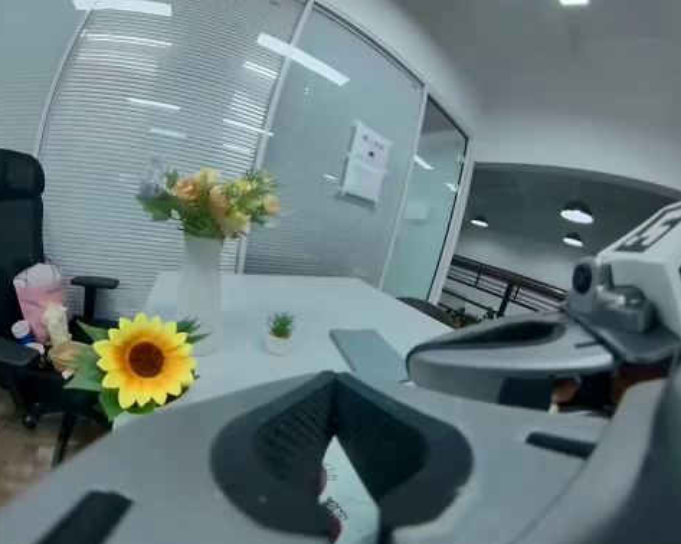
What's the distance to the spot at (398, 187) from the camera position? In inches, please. 62.4in
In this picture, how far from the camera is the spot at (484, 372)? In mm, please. 83mm
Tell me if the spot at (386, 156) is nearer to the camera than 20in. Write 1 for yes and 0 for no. 0
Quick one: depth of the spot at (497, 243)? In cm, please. 282.7cm
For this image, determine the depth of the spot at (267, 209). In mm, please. 387mm
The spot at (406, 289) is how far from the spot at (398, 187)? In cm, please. 106.8cm
